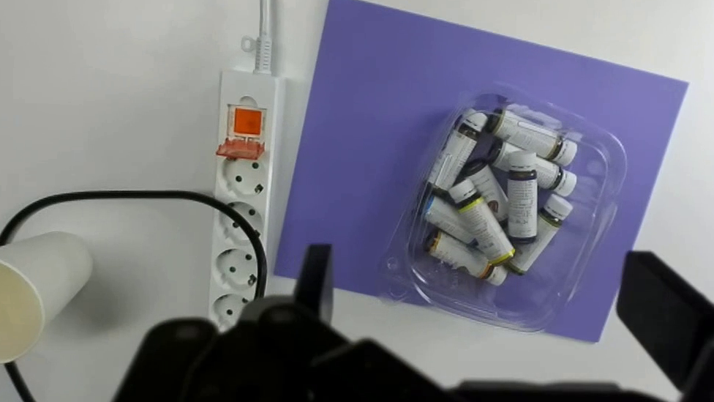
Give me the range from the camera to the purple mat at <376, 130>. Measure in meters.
0.478 meters
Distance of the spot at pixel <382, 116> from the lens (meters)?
0.475 meters
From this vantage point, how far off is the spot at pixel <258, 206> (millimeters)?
457 millimeters
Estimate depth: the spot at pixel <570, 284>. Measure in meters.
0.508 meters
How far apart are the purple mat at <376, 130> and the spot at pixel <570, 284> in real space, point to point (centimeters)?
23.9 centimeters
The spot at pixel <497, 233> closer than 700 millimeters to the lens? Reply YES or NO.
YES
